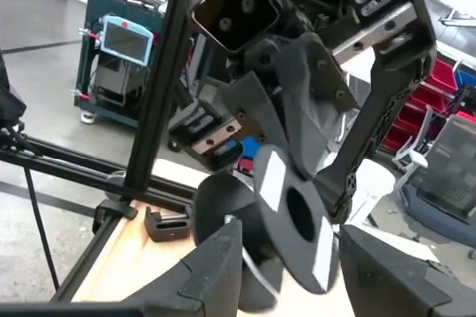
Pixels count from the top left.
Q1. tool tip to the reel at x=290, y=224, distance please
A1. 2.7 centimeters

